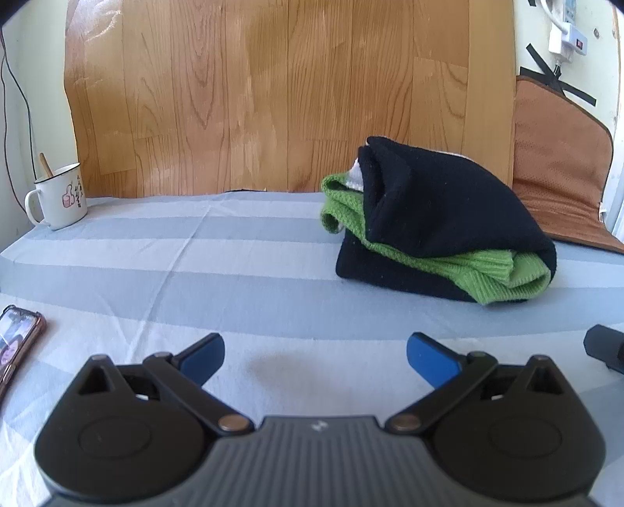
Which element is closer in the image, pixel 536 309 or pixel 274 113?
pixel 536 309

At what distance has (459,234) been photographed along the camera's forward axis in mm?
200

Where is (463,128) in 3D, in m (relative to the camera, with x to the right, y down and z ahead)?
(0.230, -0.222, 0.382)

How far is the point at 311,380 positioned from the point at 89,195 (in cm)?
56.7

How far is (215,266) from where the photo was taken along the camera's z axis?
0.253 metres

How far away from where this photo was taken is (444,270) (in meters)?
0.215

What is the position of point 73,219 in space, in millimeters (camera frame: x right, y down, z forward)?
(-390, -80, 339)

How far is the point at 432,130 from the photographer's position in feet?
1.279

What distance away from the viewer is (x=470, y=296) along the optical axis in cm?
21.4

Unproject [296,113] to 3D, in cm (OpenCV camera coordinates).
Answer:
(-3.1, -23.0, 38.7)

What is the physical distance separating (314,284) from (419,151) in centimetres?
16.4

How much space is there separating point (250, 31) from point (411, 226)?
366 millimetres

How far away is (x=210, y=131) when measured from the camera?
1.300 ft

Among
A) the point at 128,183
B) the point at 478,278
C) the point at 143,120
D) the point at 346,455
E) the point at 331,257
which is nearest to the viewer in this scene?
the point at 346,455

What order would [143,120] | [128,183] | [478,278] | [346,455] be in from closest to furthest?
[346,455] < [478,278] < [143,120] < [128,183]

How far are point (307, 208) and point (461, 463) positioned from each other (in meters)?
0.351

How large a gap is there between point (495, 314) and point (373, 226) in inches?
4.98

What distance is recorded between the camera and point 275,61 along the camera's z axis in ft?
1.112

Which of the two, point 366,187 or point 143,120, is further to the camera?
point 143,120

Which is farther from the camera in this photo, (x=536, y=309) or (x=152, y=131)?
(x=152, y=131)

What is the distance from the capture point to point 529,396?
0.188 feet

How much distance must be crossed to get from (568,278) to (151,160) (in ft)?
2.074

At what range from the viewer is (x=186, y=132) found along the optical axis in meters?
0.394
